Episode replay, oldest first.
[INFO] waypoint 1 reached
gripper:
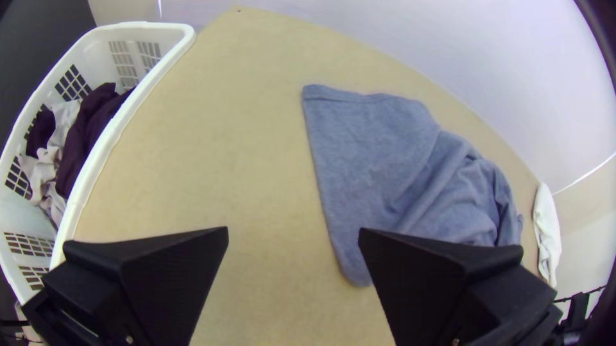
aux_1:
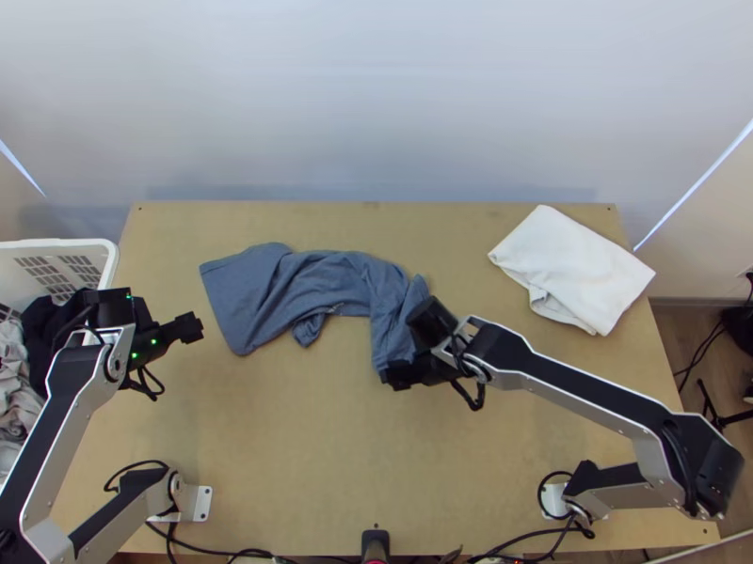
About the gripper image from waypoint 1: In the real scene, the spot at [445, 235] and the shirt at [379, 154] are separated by 14.6 cm, point to point.
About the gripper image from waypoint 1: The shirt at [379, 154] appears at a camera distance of 26.3 cm.
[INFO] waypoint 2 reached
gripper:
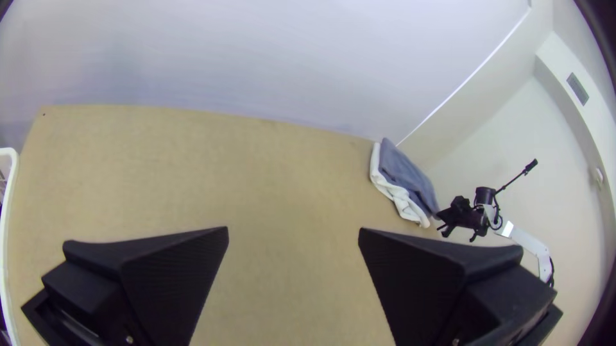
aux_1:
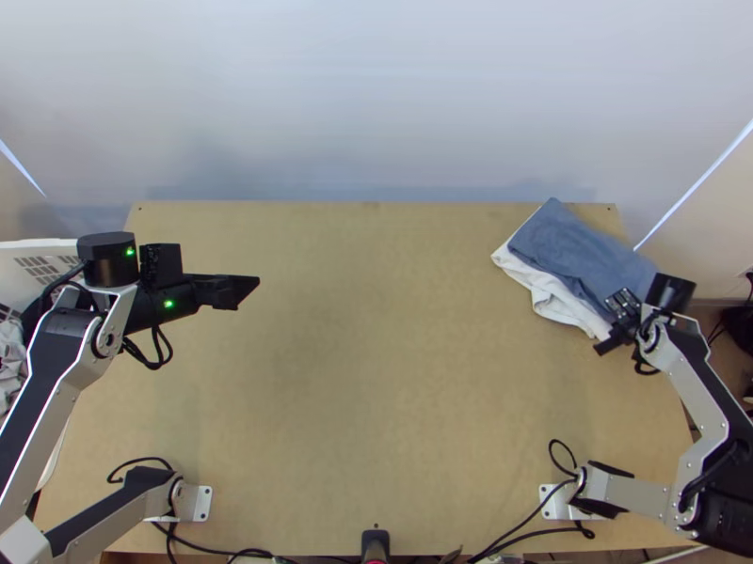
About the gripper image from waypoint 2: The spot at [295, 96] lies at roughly 66.4 cm from the camera.
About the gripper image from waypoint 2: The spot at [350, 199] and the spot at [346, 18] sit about 48.0 cm from each other.
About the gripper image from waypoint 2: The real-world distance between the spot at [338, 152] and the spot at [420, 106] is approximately 61.6 cm.
